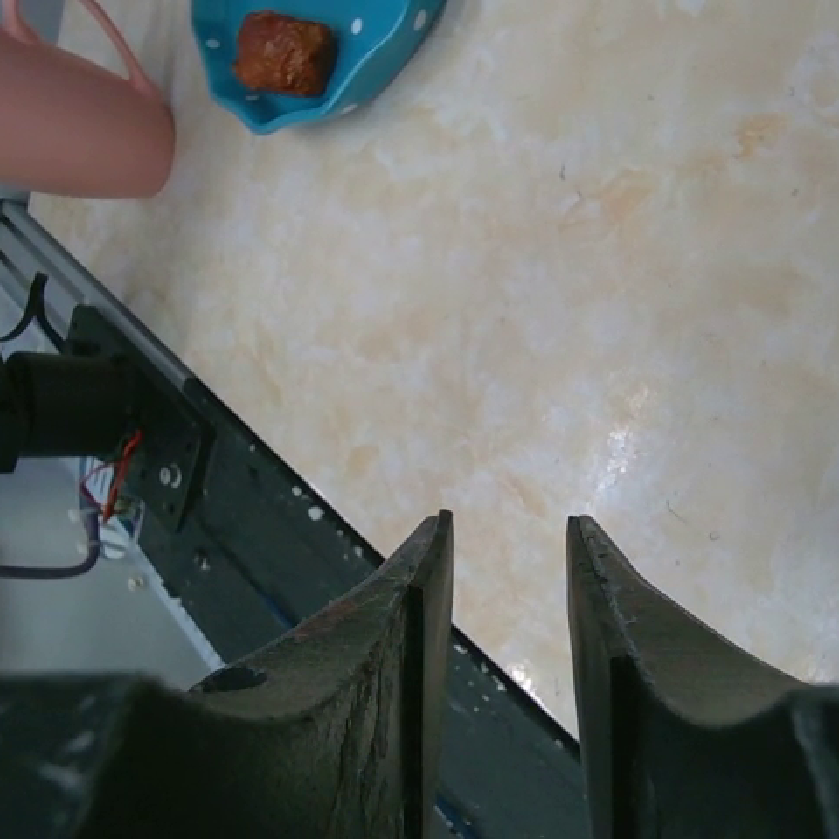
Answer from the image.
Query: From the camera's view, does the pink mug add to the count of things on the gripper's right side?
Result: No.
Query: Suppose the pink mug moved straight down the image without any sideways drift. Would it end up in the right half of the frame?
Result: No.
